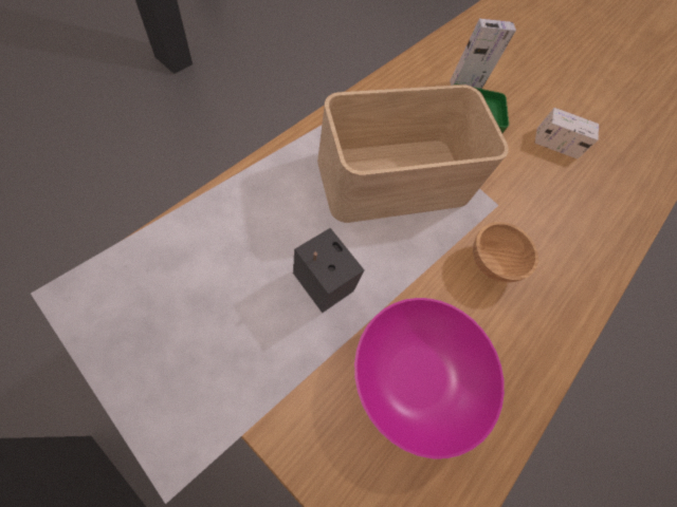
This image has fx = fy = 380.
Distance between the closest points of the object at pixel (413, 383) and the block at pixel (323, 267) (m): 0.05 m
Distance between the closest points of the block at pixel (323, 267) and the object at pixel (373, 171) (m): 0.06 m
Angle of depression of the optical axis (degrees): 64 degrees
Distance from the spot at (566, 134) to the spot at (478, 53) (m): 0.21 m
